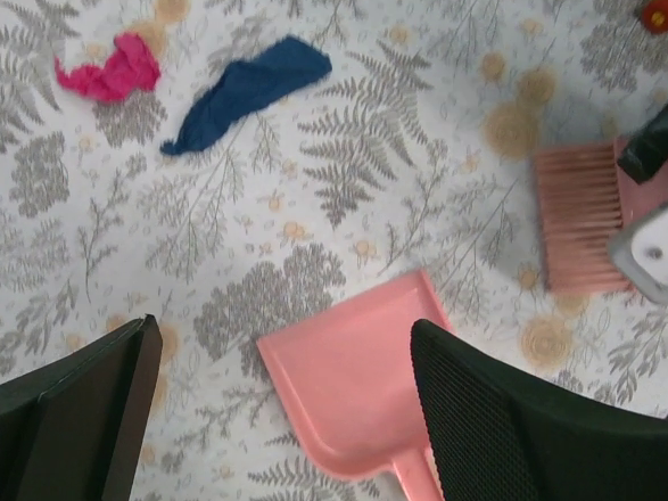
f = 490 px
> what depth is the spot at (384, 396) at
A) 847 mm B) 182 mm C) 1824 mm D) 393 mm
D
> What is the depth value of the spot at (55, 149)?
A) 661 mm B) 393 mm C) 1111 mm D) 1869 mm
B
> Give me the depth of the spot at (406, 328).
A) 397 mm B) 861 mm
A
